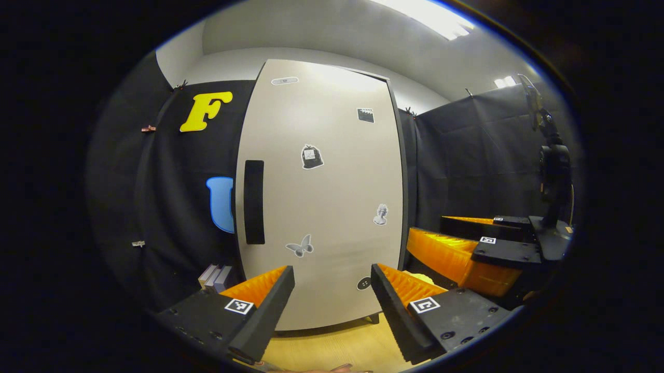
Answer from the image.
which of the surface at (x=273, y=293) and the surface at (x=371, y=189) does the camera see from farther away
Answer:
The surface at (x=371, y=189).
What's the distance from my viewpoint to the surface at (x=216, y=225)? I need it in centimeters. No need to be exact.
Answer:
64 centimeters.
What's the distance from my viewpoint to the surface at (x=280, y=230)? I need it in centimeters. No need to be exact.
Answer:
30 centimeters.
Give an estimate of the distance between the surface at (x=371, y=189) and the surface at (x=280, y=230). I need it in centimeters. No need to be exact.
Answer:
22 centimeters.
distance from camera to the surface at (x=224, y=167)? I need it in centimeters. No need to be exact.
Answer:
68 centimeters.
